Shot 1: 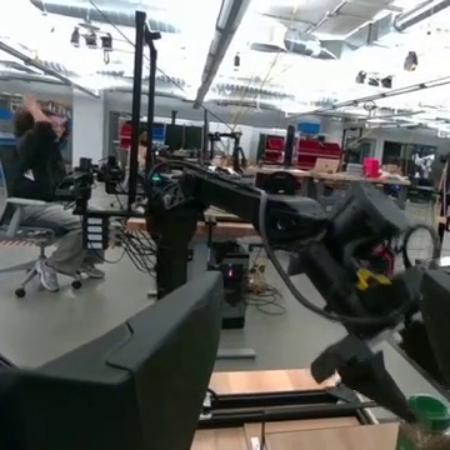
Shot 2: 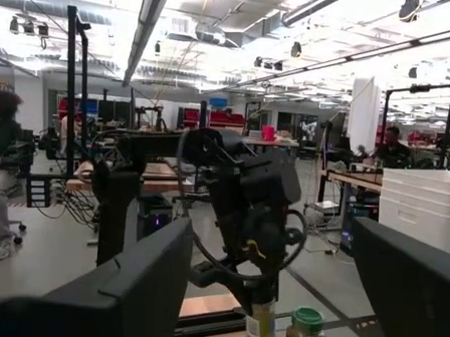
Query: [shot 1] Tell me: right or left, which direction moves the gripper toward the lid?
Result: Right
